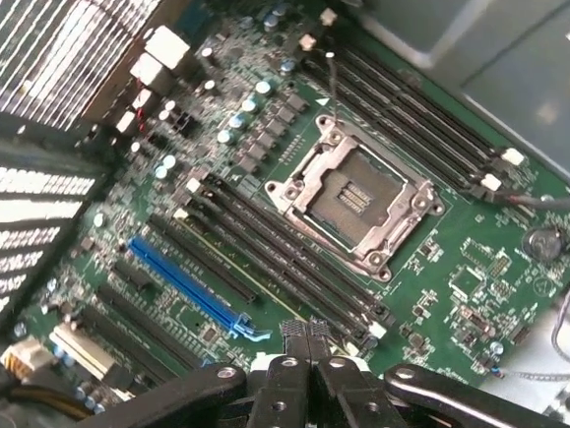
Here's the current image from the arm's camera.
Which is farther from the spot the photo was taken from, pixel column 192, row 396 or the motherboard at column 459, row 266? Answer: motherboard at column 459, row 266
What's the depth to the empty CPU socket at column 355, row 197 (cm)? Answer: 26.0
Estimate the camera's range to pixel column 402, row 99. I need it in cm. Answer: 25.2
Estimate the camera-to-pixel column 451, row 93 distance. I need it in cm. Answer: 25.3
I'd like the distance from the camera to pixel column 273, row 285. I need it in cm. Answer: 26.6
